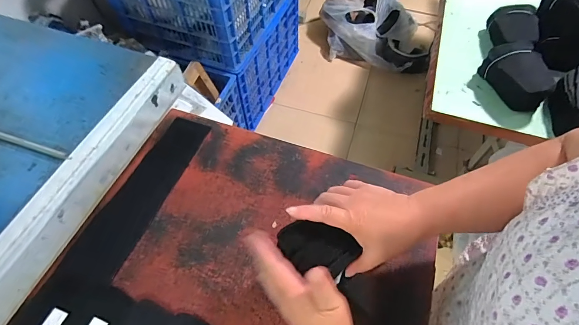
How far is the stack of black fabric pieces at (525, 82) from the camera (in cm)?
76.5
